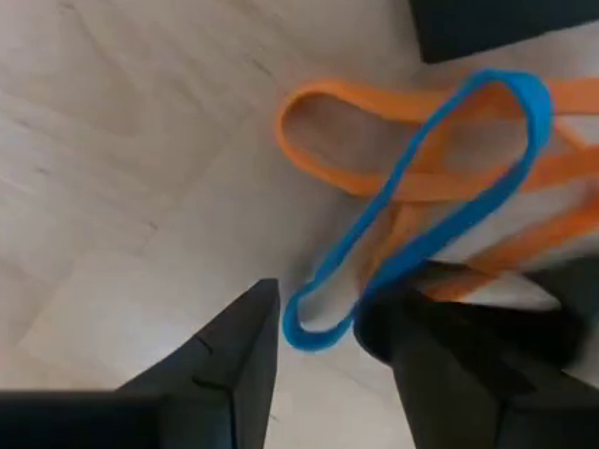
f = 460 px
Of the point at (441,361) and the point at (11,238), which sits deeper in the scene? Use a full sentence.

In this photo, of the point at (441,361) and the point at (11,238), the more distant one is the point at (11,238).

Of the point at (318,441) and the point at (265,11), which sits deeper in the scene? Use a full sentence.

In this photo, of the point at (318,441) and the point at (265,11), the more distant one is the point at (318,441).

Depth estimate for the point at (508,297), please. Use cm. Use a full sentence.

In camera coordinates, the point at (508,297) has a depth of 11.5 centimeters.

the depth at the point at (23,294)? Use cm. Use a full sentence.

From the lens, the point at (23,294) is about 11.3 centimeters away.

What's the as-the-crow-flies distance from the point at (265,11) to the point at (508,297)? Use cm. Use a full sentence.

The distance of the point at (265,11) from the point at (508,297) is about 8.8 centimeters.

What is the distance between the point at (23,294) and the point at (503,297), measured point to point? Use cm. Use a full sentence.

Going straight from the point at (23,294) to the point at (503,297) covers 12.1 centimeters.

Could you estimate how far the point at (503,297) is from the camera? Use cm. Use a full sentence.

The distance between the lens and the point at (503,297) is 11.4 centimeters.

